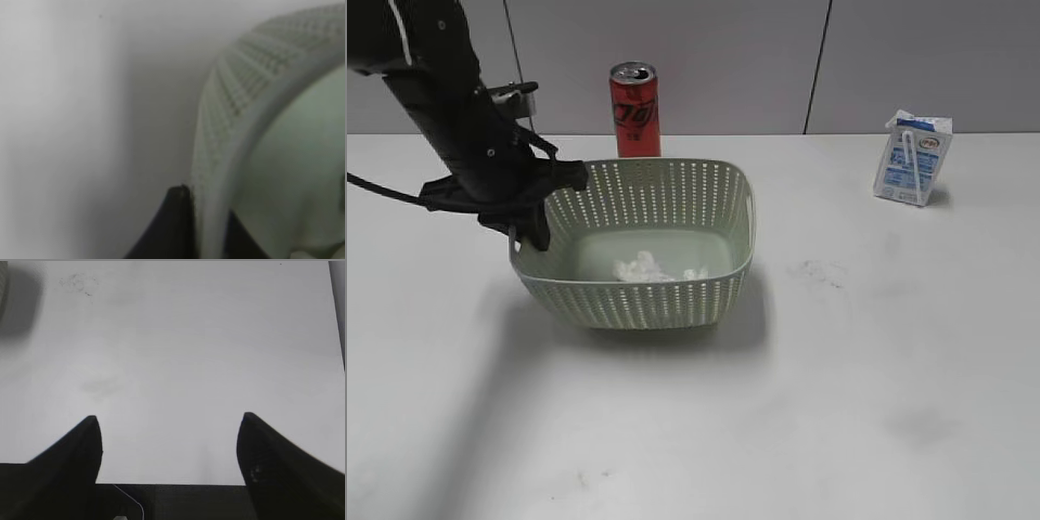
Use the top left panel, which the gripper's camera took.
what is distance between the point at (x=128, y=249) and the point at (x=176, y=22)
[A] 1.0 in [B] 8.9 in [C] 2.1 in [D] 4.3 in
D

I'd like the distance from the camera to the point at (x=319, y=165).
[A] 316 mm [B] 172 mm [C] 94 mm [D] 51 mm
B

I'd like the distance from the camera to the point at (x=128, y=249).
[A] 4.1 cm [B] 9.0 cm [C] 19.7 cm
C

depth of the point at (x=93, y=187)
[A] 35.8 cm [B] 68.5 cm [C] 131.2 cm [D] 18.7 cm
D

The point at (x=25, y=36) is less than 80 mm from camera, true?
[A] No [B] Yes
A

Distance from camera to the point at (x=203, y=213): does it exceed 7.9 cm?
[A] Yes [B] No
A

